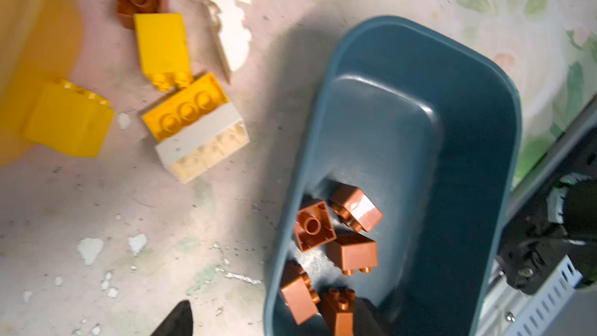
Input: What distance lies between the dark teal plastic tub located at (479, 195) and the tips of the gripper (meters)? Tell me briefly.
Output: The fingertips are 0.200 metres from the dark teal plastic tub located at (479, 195).
